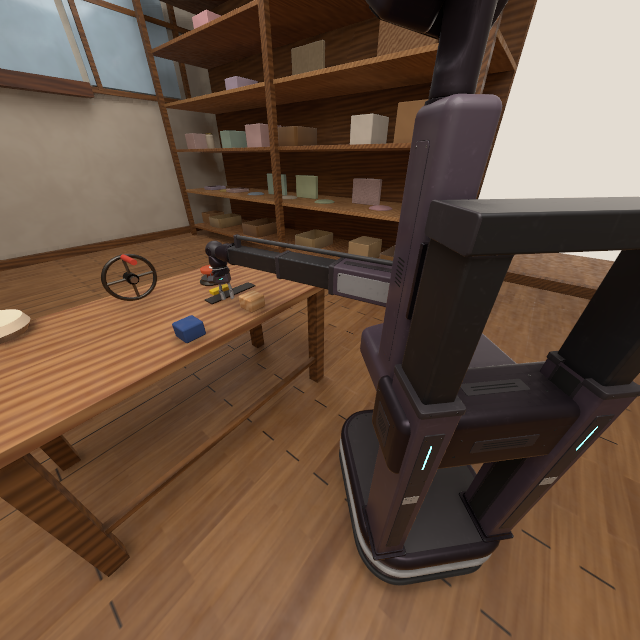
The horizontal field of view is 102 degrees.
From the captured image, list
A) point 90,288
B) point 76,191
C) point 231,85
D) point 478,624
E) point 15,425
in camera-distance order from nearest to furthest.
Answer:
point 15,425, point 478,624, point 90,288, point 231,85, point 76,191

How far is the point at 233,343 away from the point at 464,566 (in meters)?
1.82

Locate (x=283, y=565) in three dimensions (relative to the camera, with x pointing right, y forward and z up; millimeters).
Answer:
(-135, 959, -907)

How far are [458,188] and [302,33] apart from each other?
421.0 cm

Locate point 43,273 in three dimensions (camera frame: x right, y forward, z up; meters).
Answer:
(-3.572, 3.353, 0.601)

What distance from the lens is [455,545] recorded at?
79.5cm

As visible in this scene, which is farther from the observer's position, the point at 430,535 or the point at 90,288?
the point at 90,288

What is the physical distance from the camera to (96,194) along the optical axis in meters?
3.95

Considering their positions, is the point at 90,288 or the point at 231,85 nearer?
the point at 90,288

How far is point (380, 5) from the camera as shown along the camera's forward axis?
31.2cm

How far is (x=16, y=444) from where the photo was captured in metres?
0.59

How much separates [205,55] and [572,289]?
18.603ft

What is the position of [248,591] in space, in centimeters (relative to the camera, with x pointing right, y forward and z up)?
(-24.8, 90.2, -94.3)

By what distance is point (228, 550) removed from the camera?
39.19 inches

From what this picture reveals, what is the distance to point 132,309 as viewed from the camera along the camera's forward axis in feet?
3.68

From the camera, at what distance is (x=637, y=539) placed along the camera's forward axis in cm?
102.5

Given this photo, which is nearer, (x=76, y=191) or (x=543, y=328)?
(x=543, y=328)

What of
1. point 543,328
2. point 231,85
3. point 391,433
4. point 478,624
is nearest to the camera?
point 391,433

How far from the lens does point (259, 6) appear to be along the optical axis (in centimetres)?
243.3

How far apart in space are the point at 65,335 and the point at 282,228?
2876 mm

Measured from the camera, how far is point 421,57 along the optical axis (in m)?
1.99

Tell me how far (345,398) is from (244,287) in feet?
2.97

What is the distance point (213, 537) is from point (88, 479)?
2.282ft
